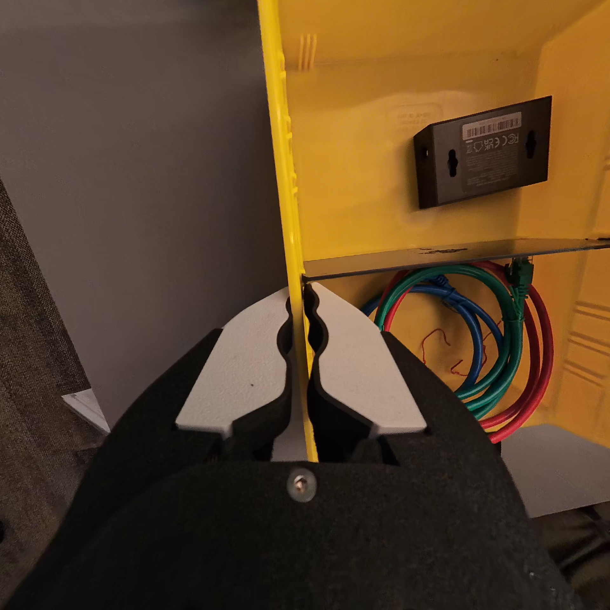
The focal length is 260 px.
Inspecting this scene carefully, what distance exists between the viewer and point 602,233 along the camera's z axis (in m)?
0.167

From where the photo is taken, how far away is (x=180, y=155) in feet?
0.591

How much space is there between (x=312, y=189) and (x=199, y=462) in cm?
18.0

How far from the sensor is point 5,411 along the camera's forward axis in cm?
98.1

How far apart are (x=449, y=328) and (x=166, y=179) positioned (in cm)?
25.8

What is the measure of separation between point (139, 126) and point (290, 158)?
12.5cm

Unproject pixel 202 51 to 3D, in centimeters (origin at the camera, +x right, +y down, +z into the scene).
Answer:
(-6.7, -16.5, 16.6)

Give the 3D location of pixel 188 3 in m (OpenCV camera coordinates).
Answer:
(-0.073, -0.187, 0.159)

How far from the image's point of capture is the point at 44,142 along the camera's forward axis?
0.556 feet

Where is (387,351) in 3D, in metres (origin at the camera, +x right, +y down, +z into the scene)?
(0.028, 0.016, 0.087)

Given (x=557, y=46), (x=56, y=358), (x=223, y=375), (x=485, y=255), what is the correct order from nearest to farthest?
1. (x=223, y=375)
2. (x=485, y=255)
3. (x=557, y=46)
4. (x=56, y=358)

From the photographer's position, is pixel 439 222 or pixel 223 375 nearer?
pixel 223 375

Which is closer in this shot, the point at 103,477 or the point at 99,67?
the point at 103,477

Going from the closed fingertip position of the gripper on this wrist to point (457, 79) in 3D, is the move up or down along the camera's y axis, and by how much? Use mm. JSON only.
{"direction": "up", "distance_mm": 148}

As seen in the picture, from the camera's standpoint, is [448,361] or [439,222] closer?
[439,222]

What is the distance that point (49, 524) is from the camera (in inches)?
45.28

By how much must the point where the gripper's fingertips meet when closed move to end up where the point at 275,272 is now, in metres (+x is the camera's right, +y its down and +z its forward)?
(-0.023, -0.018, 0.065)

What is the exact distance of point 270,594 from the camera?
0.038m

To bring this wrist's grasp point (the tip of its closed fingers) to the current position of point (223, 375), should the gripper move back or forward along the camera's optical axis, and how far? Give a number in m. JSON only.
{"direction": "back", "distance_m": 0.067}

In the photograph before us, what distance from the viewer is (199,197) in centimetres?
18.9

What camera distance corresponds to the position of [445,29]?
15.4 centimetres

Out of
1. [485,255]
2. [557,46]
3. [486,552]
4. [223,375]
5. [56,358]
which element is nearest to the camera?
[486,552]

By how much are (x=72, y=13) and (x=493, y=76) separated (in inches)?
10.75

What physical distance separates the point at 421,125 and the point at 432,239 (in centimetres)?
8.2

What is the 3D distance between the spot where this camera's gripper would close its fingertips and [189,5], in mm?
192

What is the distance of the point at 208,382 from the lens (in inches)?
2.93

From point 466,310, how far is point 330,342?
0.547 ft
